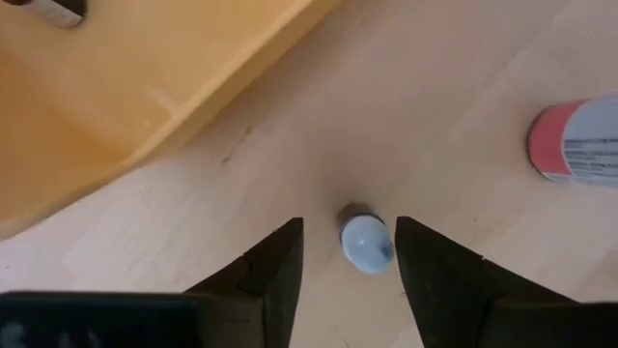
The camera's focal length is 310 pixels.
Measured left/right from the fingertips, the pink-capped bottle at (575, 140) sits 8.9 cm to the right.
For the fingers to point right at the pink-capped bottle at (575, 140), the wrist-cam view says move up.
The fingertips would come level with the pink-capped bottle at (575, 140) after a forward move of 1.8 cm.
Measured from the fingertips, the small white-capped bottle at (365, 241) is 0.9 cm away.
